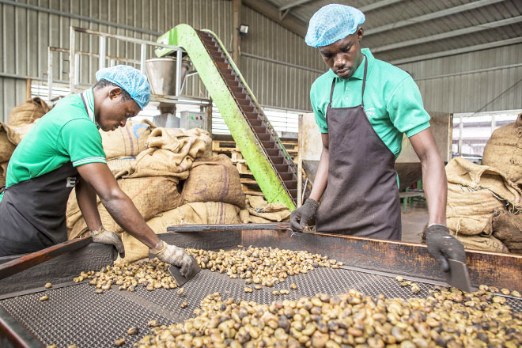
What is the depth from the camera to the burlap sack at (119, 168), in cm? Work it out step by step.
Edge pixels: (109, 168), (135, 159)
Real size across the view ≈ 26.5 cm
Apparent size = sqrt((135 - 109)^2 + (168 - 159)^2) = 28 px
Focal length ≈ 360 px
Depth = focal length * real size / apparent size = 360 * 26.5 / 28 = 340.7 cm
